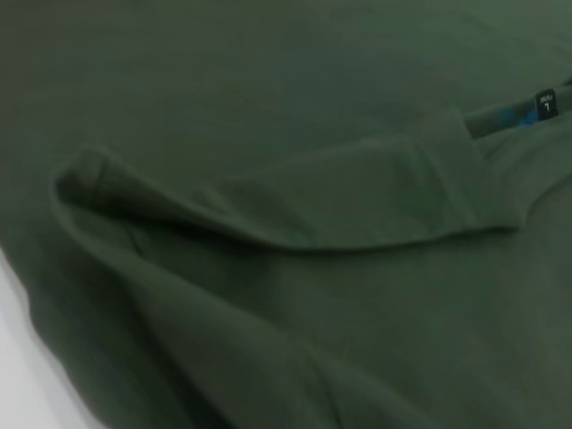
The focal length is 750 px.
Between the shirt near <382, 349> and the label near <546, 104>, how much farther out is the latter (cm)? Answer in JSON.
Answer: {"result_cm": 15}
i need the depth for point <15, 289>
[cm] Answer in JSON.
Answer: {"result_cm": 26}
How far back from the lens is point <48, 49> (cm)? Answer in JSON.
Answer: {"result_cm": 38}
